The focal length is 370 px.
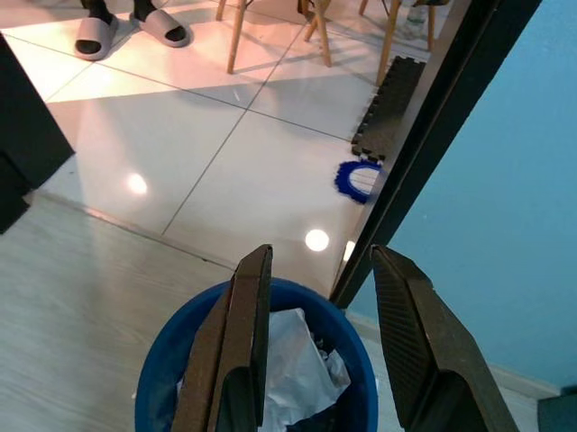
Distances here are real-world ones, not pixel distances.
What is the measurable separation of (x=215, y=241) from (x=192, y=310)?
0.398 meters

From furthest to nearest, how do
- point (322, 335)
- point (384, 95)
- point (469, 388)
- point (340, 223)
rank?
point (384, 95) → point (340, 223) → point (322, 335) → point (469, 388)

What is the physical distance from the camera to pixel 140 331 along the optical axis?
2.516ft

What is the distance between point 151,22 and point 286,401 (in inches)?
52.51

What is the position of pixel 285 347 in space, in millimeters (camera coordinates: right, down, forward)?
(-4, 185, 510)

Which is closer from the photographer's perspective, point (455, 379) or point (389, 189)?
point (455, 379)

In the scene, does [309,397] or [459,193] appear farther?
[309,397]

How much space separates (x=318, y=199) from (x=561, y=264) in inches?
24.66

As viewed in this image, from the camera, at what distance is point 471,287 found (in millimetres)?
498

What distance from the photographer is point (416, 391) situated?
0.074m

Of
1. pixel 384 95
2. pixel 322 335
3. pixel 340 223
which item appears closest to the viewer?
pixel 322 335

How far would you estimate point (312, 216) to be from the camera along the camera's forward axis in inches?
37.52

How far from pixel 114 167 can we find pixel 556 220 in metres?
0.976

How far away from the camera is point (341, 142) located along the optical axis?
1115 mm

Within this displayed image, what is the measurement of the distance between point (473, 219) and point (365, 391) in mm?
255

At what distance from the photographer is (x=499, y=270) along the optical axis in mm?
450

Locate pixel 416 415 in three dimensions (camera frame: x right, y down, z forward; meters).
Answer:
(0.027, 0.042, 0.076)

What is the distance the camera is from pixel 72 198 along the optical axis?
36.83 inches

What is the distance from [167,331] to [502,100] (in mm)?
448

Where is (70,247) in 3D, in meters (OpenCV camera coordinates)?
(-0.506, 0.078, 0.864)

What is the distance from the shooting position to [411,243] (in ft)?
1.560

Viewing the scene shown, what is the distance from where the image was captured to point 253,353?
2.85 inches

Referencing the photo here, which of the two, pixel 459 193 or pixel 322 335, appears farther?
pixel 322 335
